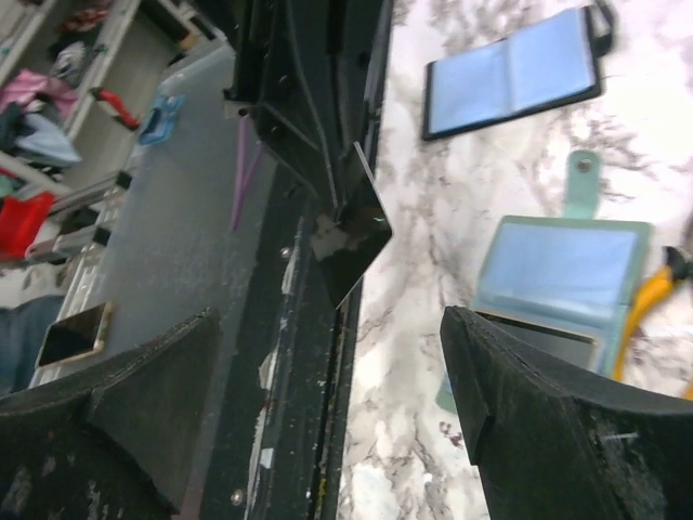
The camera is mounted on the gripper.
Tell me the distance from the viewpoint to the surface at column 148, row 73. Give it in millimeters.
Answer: Approximately 2637mm.
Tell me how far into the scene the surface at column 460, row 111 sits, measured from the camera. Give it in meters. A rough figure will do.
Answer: It's roughly 0.40m from the lens.
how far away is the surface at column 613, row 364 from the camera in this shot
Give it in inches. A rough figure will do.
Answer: It's 10in away.
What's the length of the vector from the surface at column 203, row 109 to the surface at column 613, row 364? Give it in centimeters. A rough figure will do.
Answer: Close to 72cm.
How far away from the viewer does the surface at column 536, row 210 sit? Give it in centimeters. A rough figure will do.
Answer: 33cm, roughly.
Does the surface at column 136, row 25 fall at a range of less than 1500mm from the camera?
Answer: No.
